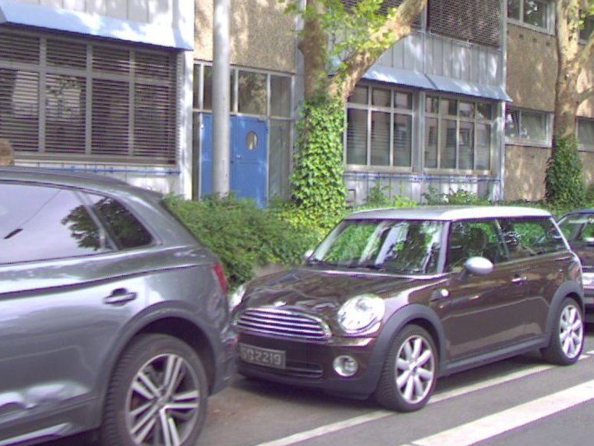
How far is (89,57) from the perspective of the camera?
14.5 metres

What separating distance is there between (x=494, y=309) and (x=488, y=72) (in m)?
19.1

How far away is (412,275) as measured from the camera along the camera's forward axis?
6461 mm

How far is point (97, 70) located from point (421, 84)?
9932 millimetres

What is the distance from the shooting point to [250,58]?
18245mm

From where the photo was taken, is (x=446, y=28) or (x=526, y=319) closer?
(x=526, y=319)

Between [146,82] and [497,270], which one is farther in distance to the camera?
[146,82]

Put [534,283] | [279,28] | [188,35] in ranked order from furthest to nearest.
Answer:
[279,28], [188,35], [534,283]

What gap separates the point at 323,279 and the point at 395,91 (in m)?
15.9

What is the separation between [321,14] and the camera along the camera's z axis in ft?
45.6

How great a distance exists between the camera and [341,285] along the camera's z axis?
20.1 feet

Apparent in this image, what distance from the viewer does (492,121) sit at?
25.7m

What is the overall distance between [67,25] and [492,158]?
15.7 m

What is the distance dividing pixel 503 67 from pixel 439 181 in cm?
478

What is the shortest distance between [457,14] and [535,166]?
7271mm

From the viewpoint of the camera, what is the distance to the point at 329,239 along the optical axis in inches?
300

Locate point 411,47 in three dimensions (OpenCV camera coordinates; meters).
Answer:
(2.92, -4.44, 21.89)

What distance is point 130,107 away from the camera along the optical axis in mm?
15259

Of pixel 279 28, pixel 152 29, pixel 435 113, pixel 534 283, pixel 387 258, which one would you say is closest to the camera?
pixel 387 258

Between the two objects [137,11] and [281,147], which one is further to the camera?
[281,147]

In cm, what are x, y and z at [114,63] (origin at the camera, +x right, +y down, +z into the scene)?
(-397, -336, 1735)

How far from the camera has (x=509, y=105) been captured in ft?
84.7

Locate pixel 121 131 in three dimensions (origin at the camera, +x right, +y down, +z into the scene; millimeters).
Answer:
(-3242, -1619, 14763)
